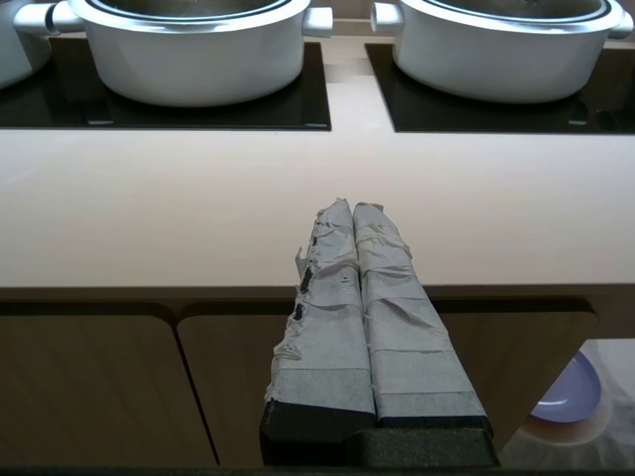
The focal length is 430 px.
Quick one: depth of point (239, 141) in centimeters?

approx. 53.4 cm

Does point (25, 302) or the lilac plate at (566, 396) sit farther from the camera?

the lilac plate at (566, 396)

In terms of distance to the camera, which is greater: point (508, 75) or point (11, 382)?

point (508, 75)

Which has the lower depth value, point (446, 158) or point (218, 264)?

point (218, 264)

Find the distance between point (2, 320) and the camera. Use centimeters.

approx. 37.1 cm

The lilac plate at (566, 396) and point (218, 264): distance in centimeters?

approx. 67.1 cm

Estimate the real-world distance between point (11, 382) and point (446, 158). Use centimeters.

approx. 53.4 cm

